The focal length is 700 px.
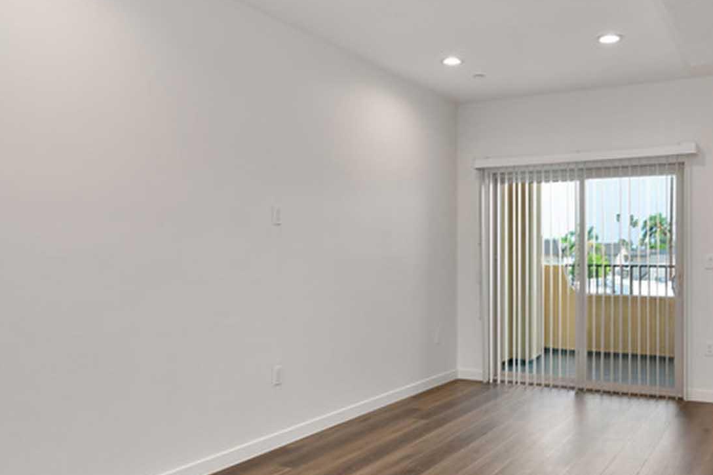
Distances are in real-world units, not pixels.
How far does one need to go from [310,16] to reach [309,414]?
7.86 ft

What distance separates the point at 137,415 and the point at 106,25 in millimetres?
1772

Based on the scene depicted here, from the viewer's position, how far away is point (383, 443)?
410 centimetres

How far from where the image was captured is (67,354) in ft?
10.1

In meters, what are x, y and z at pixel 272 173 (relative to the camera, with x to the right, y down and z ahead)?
(-0.47, -0.37, 4.12)

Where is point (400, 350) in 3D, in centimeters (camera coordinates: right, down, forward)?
(36, 88, 532)

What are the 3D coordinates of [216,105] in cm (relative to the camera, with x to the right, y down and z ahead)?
(-71, -69, 378)

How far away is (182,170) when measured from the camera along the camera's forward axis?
3.59m

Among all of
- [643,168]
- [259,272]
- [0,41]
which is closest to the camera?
[0,41]

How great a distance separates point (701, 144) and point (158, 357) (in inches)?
163

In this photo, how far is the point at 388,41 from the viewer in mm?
4526

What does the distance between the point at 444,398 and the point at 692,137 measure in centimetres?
277

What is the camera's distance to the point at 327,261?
455cm

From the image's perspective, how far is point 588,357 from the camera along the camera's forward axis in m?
5.56

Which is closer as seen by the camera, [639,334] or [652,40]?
[652,40]

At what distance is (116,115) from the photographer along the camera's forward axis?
3.29 meters

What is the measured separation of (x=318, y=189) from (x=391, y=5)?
122 centimetres

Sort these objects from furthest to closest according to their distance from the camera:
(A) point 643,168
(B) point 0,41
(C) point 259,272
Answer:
1. (A) point 643,168
2. (C) point 259,272
3. (B) point 0,41

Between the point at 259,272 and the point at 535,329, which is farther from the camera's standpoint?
the point at 535,329

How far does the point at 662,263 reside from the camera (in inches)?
206

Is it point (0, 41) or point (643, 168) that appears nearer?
point (0, 41)

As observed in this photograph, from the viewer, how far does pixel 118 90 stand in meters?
3.30

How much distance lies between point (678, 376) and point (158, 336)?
12.7 feet
